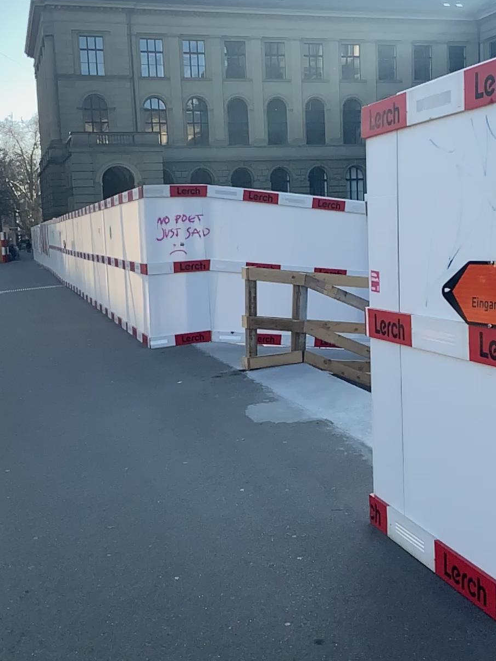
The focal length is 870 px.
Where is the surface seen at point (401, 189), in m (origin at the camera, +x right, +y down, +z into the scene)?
(0.69, -0.63, 3.88)

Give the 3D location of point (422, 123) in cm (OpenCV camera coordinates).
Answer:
(74, -88, 365)

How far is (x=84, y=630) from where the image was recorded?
349 centimetres

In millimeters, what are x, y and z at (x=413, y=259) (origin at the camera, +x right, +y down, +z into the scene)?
(731, -312, 3812)

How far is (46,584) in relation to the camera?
3.94 meters

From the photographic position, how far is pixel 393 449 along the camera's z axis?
4180 millimetres

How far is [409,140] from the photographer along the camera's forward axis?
375cm

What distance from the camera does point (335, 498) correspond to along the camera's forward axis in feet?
16.2

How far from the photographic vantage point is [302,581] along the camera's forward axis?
3815mm

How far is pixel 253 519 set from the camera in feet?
15.3

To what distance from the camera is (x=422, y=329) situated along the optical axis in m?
3.78

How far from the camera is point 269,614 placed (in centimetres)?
351
